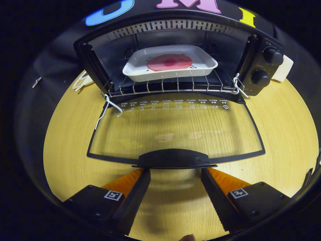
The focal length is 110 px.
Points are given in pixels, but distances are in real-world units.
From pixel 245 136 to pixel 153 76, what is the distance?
0.195m

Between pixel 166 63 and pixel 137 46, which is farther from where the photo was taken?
pixel 137 46

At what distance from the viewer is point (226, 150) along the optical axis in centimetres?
14.7

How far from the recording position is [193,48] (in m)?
0.187

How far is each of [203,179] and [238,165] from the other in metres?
0.075

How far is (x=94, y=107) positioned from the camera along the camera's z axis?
238mm

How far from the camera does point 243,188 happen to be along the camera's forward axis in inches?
2.09

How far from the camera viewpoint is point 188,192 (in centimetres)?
12.4

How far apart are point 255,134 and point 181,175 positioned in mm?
164

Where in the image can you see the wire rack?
(173,87)

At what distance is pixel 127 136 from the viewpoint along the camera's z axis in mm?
185

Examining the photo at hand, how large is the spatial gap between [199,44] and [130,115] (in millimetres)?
282

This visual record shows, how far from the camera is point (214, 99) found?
7.90 inches

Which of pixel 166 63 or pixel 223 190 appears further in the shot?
pixel 166 63

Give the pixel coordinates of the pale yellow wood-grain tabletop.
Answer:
(287, 120)

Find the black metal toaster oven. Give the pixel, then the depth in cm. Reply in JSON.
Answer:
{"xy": [173, 60], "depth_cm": 16.6}

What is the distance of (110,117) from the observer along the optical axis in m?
0.213

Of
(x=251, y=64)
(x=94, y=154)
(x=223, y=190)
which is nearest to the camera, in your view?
(x=223, y=190)

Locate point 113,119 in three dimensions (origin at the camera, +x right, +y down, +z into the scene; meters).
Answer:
(-0.097, -0.004, 0.210)

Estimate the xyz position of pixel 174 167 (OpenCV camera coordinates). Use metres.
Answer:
(0.014, 0.060, 0.112)
